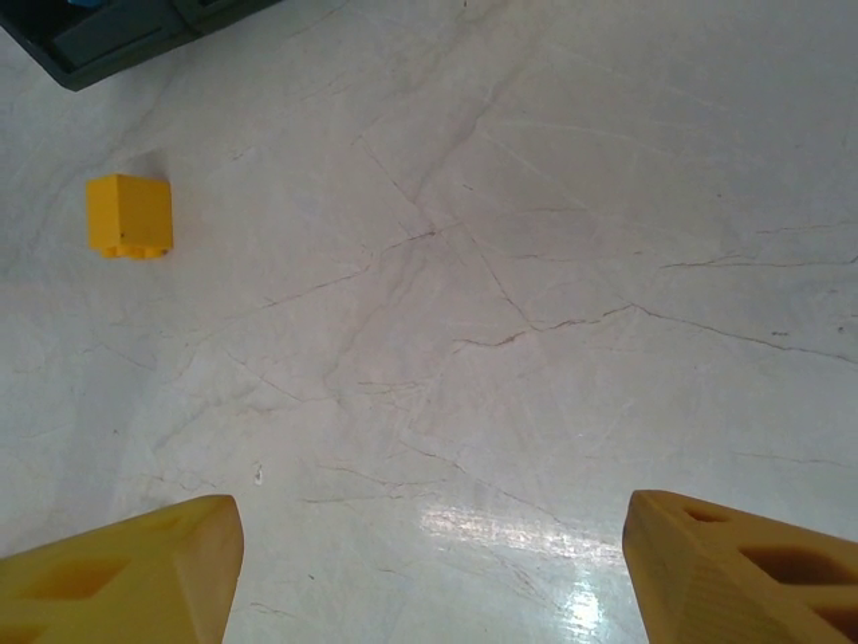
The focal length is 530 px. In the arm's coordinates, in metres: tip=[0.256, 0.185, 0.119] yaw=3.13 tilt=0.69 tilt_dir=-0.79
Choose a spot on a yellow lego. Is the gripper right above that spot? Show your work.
Yellow lego: at (129, 208)
Where the gripper would land: (585, 421)
Gap right in the image: about -0.234 m
Gap up in the image: about 0.101 m
Image right, in the arm's axes = (cos(yaw), sin(yaw)) = (cos(3.13), sin(3.13)) = (-1.000, 0.012)
Image up, in the arm's axes = (-sin(yaw), cos(yaw)) = (-0.012, -1.000)
Move = gap right * image right + gap up * image up = -0.234 * (-1.000, 0.012) + 0.101 * (-0.012, -1.000) = (0.233, -0.104) m
New position = tip + move = (0.256, 0.185) + (0.233, -0.104) = (0.489, 0.081) m
Distance to move = sqrt(0.233^2 + (-0.104)^2) = 0.255 m
Lined up (within 0.02 m)? 0.255 >= 0.02, so no
